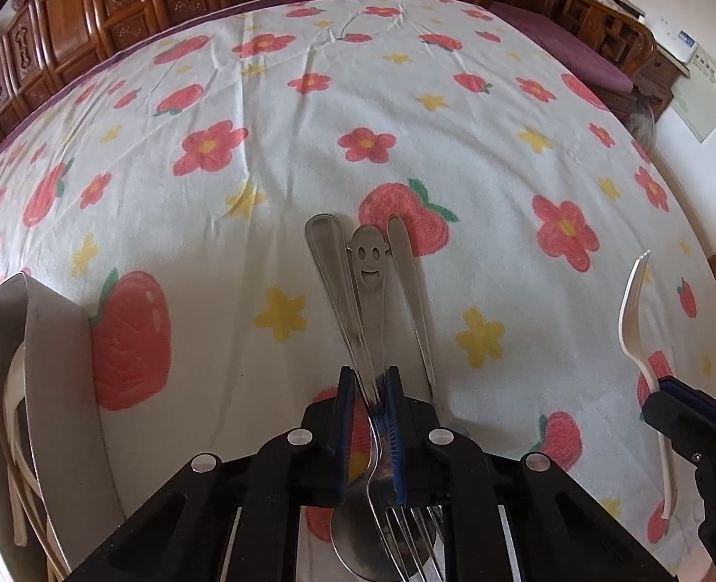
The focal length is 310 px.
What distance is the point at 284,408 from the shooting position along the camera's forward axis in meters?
0.13

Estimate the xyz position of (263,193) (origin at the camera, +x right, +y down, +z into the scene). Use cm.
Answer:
(-5.4, -5.5, 16.7)

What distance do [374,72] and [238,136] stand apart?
0.13m

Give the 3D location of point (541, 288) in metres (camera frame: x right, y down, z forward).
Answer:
(0.098, -0.002, 0.149)

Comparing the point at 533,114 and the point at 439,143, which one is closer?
the point at 439,143

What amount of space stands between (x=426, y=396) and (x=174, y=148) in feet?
0.76

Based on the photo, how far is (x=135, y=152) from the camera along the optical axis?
18.8 centimetres

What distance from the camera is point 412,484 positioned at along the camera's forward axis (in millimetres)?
62

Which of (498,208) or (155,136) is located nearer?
(498,208)

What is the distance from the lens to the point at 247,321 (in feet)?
0.46

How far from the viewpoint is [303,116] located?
195 millimetres

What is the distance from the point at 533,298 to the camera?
0.15 meters

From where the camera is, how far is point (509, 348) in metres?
0.14

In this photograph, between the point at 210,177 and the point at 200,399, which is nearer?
the point at 200,399

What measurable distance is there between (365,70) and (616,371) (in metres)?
0.29

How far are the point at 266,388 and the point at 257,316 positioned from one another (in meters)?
0.03

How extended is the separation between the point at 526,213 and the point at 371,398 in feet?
0.46

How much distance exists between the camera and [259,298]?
0.473 ft

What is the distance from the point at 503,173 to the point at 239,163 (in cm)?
17.0

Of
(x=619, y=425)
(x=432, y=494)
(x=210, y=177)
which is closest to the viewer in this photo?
(x=432, y=494)

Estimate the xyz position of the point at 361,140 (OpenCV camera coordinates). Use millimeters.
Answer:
(2, -97, 185)

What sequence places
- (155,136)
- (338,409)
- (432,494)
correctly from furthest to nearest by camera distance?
(155,136) → (338,409) → (432,494)

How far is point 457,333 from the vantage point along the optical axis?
13.9 centimetres
